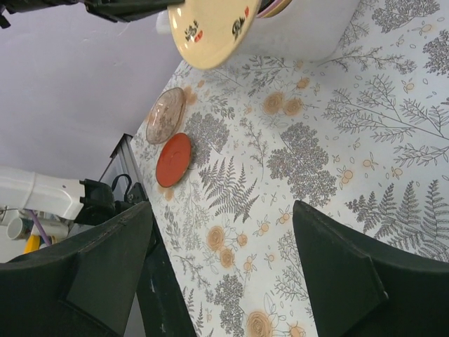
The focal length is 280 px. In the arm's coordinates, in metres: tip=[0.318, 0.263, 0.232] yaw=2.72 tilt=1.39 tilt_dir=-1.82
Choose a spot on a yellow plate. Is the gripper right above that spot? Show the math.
Yellow plate: pixel (209, 28)
Where the gripper would land: (362, 254)
Offset right in the picture ≈ -0.027 m
Offset up in the picture ≈ 0.177 m
Picture right, in the arm's axes = (cos(yaw), sin(yaw)) = (cos(2.72), sin(2.72)) = (-0.912, 0.409)
Picture up, in the arm's axes = (-sin(yaw), cos(yaw)) = (-0.409, -0.912)
Move = offset right × picture right + offset up × picture up = -0.027 × (-0.912, 0.409) + 0.177 × (-0.409, -0.912) = (-0.048, -0.172) m
Goal = tip + move = (0.318, 0.263) + (-0.048, -0.172) = (0.270, 0.091) m
Length of the move = √((-0.048)² + (-0.172)²) = 0.179 m
Lined up (within 0.02 m)? 0.179 ≥ 0.02, so no
